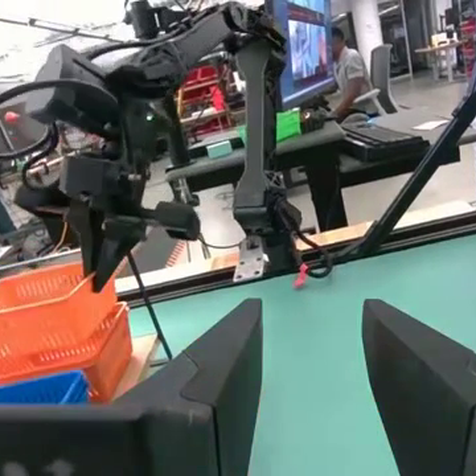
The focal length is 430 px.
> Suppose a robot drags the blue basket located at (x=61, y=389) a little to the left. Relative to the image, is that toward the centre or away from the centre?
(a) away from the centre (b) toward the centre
(a)
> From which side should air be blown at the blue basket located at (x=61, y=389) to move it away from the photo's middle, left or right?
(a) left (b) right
(b)
